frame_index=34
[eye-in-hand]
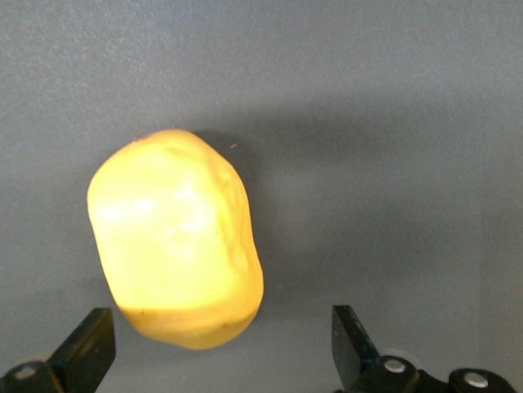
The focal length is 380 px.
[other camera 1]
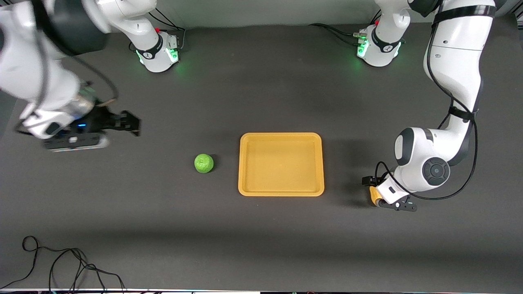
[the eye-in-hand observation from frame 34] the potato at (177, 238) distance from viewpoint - 13.0 centimeters
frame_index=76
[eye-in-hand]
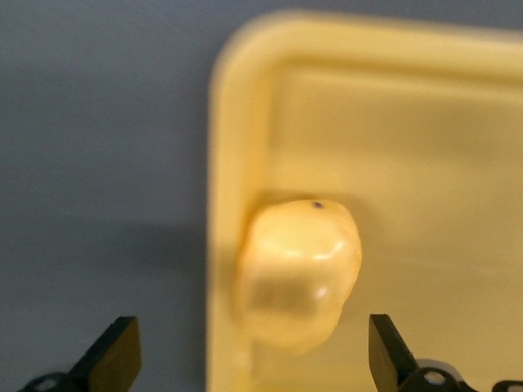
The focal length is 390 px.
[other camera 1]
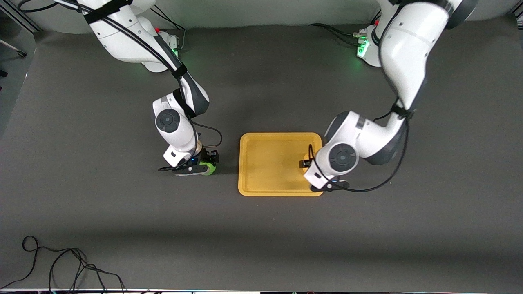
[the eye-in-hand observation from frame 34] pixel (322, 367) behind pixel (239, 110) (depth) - 3.9 centimeters
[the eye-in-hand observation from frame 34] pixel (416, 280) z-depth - 19.8 centimeters
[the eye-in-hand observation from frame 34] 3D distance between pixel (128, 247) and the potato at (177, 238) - 1.7 centimeters
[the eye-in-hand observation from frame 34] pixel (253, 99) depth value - 16.8 centimeters
